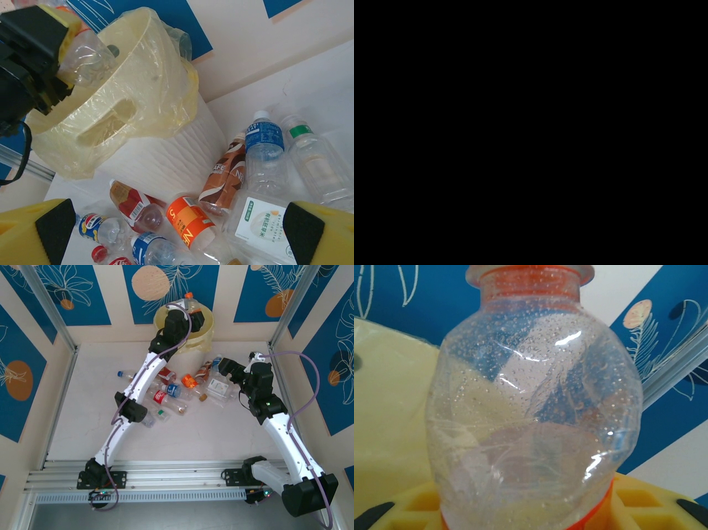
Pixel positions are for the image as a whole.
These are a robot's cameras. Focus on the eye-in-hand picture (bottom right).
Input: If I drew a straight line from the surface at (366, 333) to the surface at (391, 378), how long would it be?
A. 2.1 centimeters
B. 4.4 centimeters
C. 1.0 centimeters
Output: B
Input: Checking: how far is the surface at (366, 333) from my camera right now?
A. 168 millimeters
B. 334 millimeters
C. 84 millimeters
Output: A
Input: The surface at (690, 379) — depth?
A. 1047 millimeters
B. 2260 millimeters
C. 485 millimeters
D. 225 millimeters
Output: C
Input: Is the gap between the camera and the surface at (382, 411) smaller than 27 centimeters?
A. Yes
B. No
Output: A
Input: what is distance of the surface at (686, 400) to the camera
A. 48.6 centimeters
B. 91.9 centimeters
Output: A
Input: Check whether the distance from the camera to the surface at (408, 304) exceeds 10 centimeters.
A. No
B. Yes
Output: B
